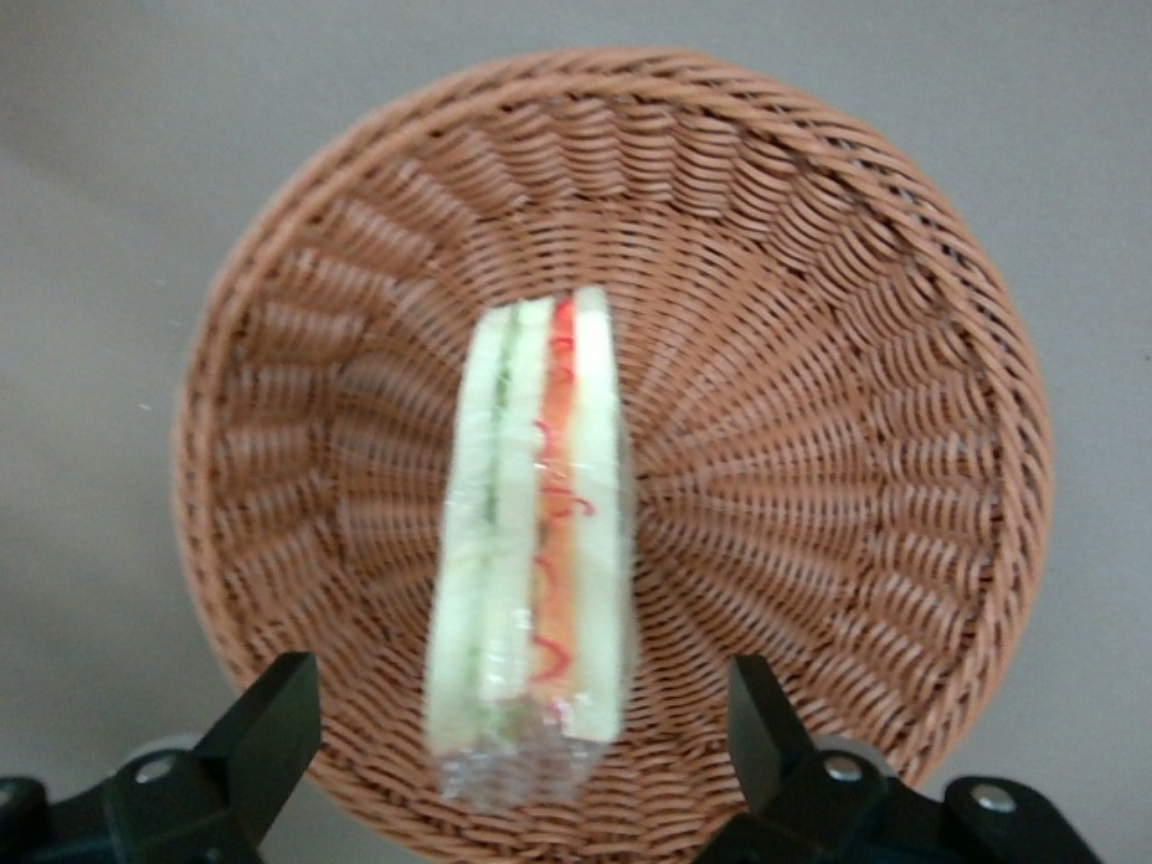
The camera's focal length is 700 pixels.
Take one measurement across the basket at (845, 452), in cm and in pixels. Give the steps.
True span ≈ 28.9 cm
Edge pixels: (175, 457), (1050, 457)
Apparent span = 1050 - 175 = 875 px
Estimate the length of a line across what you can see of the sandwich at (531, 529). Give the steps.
True span ≈ 15.1 cm
Edge pixels: (531, 301), (531, 800)
Apparent span = 800 - 301 = 499 px
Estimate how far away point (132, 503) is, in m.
0.304
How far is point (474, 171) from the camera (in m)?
0.239
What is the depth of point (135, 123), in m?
0.279
